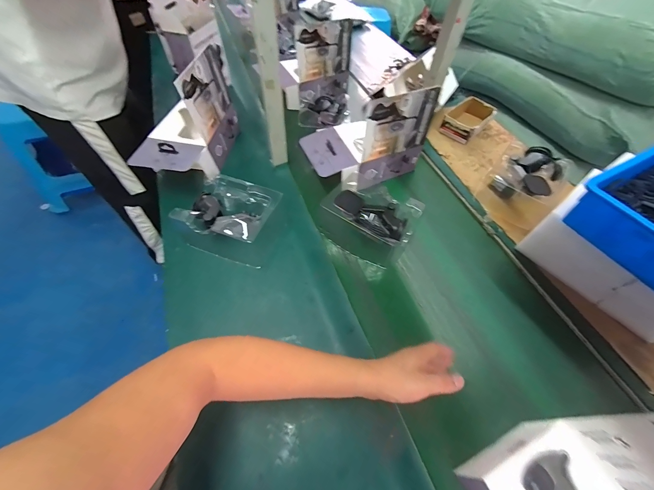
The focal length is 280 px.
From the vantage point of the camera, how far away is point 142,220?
104.1cm

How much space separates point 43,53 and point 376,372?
0.947 meters

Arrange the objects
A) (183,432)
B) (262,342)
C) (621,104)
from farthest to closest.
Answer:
(621,104) → (262,342) → (183,432)

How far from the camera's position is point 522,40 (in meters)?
1.488

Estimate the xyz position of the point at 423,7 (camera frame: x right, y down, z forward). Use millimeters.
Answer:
(682, -1683, 1992)

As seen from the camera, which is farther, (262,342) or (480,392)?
(480,392)

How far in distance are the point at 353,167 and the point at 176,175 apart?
0.465 metres

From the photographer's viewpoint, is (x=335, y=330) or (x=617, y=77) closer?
(x=335, y=330)

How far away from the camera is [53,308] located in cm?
158.9

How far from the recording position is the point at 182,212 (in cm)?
59.7

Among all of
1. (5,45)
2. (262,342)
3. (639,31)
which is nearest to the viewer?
(262,342)

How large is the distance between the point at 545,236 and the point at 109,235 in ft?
6.244

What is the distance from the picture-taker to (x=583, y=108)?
1.318m

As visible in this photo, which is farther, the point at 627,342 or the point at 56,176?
the point at 56,176

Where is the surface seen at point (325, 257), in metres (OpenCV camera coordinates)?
(-0.004, 0.027, 0.628)

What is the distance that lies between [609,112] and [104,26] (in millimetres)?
1852

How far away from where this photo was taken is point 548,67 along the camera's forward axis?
4.627 feet

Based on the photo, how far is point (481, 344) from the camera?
22.35 inches

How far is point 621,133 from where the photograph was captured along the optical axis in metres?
1.195

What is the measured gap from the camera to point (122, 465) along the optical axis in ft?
0.788

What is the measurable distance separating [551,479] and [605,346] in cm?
31.0

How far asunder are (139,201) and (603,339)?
131.7 centimetres

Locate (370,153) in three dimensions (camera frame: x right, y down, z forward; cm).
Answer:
(10.5, -22.4, 68.4)
